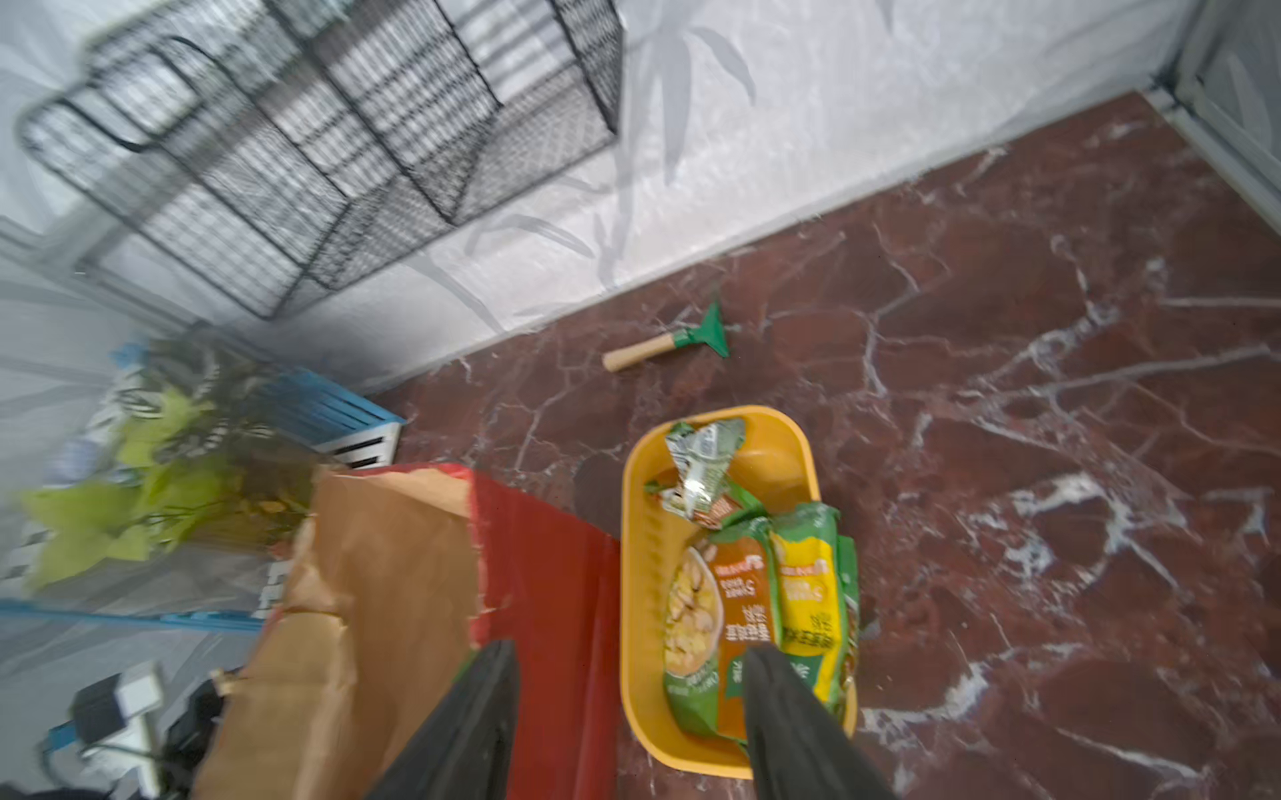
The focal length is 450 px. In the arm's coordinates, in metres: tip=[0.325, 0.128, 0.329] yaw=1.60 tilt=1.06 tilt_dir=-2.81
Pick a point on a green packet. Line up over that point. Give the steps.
Green packet: at (722, 598)
Going straight down, the gripper lands at: (829, 677)
Error right in the picture ≈ -0.062 m
Error up in the picture ≈ 0.050 m
Picture right, in the arm's axes = (cos(yaw), sin(yaw)) = (cos(1.60), sin(1.60)) = (-0.029, 1.000)
Picture up, in the arm's axes = (-sin(yaw), cos(yaw)) = (-1.000, -0.029)
Move = error right × picture right + error up × picture up = -0.062 × (-0.029, 1.000) + 0.050 × (-1.000, -0.029) = (-0.048, -0.063) m
Target = tip + move = (0.325, 0.128) + (-0.048, -0.063) = (0.277, 0.065) m
Distance to move = √((-0.048)² + (-0.063)²) = 0.079 m
Already lined up (within 0.02 m)? 0.079 ≥ 0.02, so no
